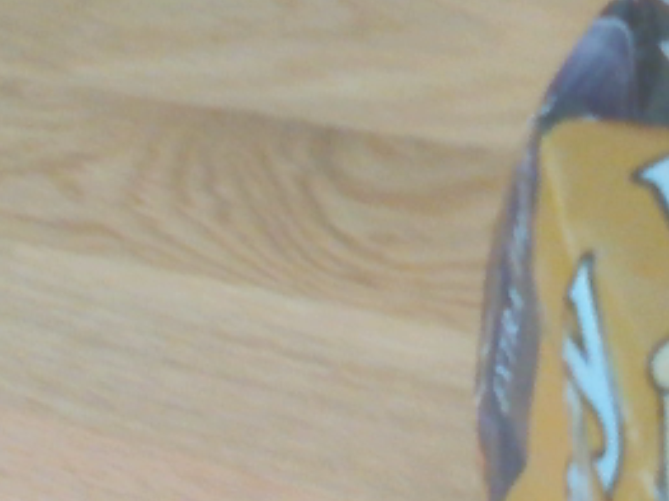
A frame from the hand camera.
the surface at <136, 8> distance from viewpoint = 456mm
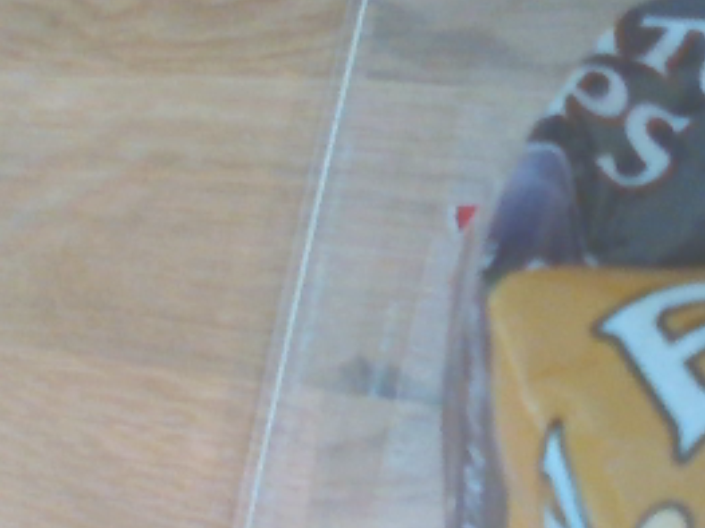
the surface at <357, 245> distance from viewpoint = 266mm
